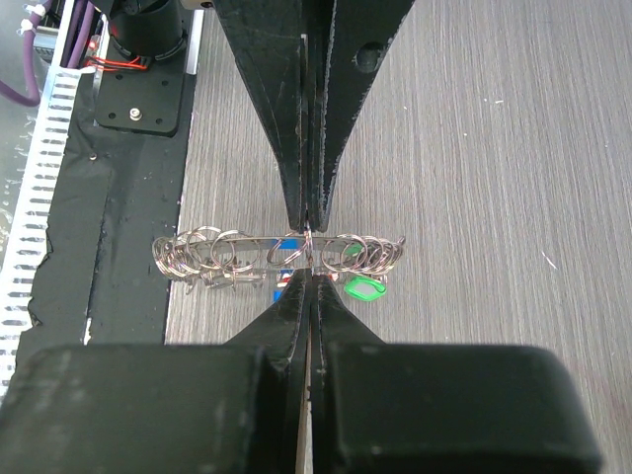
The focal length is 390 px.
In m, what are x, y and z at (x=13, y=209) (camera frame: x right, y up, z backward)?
(-0.251, 0.022, -0.315)

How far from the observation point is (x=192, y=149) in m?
0.36

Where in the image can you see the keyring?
(227, 249)

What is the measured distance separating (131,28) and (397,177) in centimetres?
26.8

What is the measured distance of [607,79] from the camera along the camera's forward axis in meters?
0.48

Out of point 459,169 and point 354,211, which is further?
point 459,169

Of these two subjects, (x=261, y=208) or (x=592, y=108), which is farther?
(x=592, y=108)

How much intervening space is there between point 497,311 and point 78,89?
44.3 centimetres

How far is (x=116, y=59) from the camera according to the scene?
13.93 inches

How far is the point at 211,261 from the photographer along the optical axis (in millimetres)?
197

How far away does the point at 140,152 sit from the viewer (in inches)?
13.65

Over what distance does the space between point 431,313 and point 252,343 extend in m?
0.31

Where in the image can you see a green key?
(362, 288)

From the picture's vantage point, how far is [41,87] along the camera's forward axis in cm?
34.6

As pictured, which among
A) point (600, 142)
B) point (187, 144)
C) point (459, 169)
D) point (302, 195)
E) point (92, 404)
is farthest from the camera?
point (600, 142)

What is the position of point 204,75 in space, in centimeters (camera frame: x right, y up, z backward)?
(-11.1, 15.9, -37.9)

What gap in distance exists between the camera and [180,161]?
35.3 centimetres

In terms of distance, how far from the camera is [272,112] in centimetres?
11.4

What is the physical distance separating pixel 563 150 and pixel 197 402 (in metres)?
0.51
